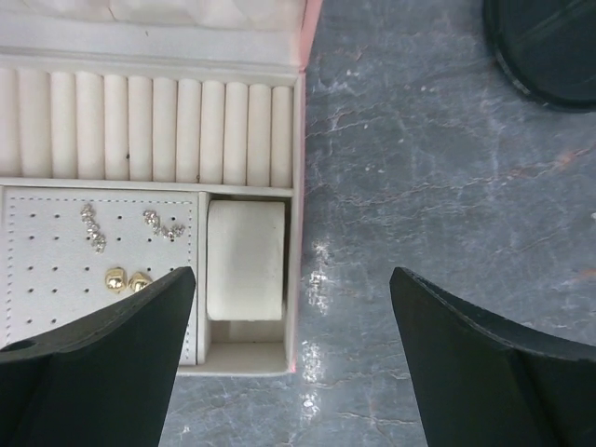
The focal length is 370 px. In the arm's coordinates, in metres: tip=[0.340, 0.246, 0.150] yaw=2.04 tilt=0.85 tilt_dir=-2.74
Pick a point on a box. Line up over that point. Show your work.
Box: at (128, 42)
Where the gripper would land: (285, 259)
Error right in the picture ≈ -0.081 m
Error up in the picture ≈ 0.116 m
Picture right, in the arm's axes = (cos(yaw), sin(yaw)) = (cos(2.04), sin(2.04)) = (-0.452, 0.892)
Picture up, in the arm's axes = (-sin(yaw), cos(yaw)) = (-0.892, -0.452)
Move = error right × picture right + error up × picture up = -0.081 × (-0.452, 0.892) + 0.116 × (-0.892, -0.452) = (-0.067, -0.125) m
New position = tip + move = (0.340, 0.246) + (-0.067, -0.125) = (0.273, 0.121) m
Length of the move = √((-0.067)² + (-0.125)²) = 0.142 m
Lined up before moving (within 0.02 m)? 0.142 ≥ 0.02, so no
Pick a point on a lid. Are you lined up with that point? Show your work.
Lid: at (222, 32)
Where the gripper would land: (285, 259)
Error right in the picture ≈ -0.033 m
Error up in the picture ≈ 0.122 m
Picture right, in the arm's axes = (cos(yaw), sin(yaw)) = (cos(2.04), sin(2.04)) = (-0.452, 0.892)
Picture up, in the arm's axes = (-sin(yaw), cos(yaw)) = (-0.892, -0.452)
Move = error right × picture right + error up × picture up = -0.033 × (-0.452, 0.892) + 0.122 × (-0.892, -0.452) = (-0.094, -0.085) m
New position = tip + move = (0.340, 0.246) + (-0.094, -0.085) = (0.246, 0.161) m
Length of the move = √((-0.094)² + (-0.085)²) = 0.127 m
Lined up (within 0.02 m)? 0.127 ≥ 0.02, so no
